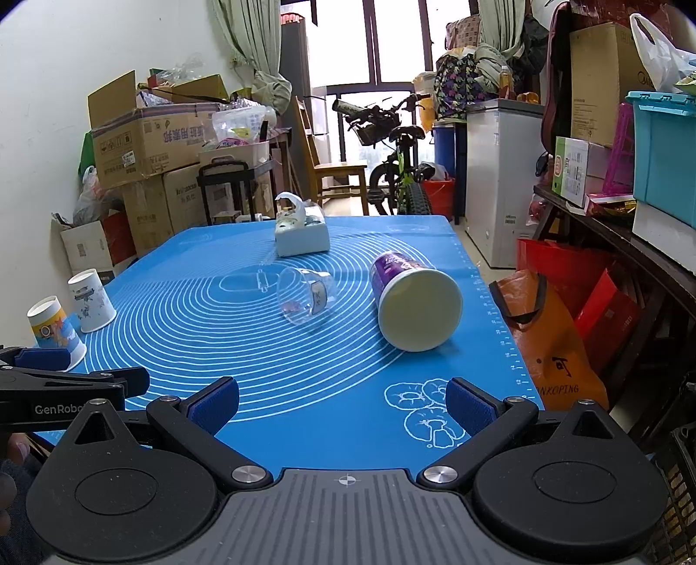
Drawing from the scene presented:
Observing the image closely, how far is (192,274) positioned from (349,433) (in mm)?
420

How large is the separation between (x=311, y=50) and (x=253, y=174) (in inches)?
76.12

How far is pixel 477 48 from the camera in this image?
4.651 ft

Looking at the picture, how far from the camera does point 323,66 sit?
236.6cm

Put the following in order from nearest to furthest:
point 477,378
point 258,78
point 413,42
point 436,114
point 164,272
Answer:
point 477,378 → point 164,272 → point 258,78 → point 436,114 → point 413,42

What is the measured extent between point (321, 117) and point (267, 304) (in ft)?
8.567

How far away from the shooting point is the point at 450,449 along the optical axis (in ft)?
0.668

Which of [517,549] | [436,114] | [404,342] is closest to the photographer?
[517,549]

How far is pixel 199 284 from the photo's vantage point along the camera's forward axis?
18.57 inches

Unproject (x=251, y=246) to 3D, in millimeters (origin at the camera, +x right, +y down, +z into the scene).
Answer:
(-188, -115, 605)

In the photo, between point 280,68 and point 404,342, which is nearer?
point 404,342

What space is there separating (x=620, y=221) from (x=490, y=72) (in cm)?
128.2

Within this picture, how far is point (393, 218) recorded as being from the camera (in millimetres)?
700

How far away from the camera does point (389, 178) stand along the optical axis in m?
1.589

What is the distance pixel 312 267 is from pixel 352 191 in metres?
2.427

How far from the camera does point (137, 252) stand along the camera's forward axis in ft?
3.359

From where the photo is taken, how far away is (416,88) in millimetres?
2406

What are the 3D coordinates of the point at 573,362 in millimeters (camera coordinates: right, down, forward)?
(500, 127, 588)

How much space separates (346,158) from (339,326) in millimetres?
3057

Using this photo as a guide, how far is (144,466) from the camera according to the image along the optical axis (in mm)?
51

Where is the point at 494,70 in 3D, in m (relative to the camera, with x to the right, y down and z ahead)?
(0.819, -1.317, 1.323)

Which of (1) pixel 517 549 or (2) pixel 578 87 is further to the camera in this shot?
(2) pixel 578 87

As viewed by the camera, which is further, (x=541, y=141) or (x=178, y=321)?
(x=541, y=141)
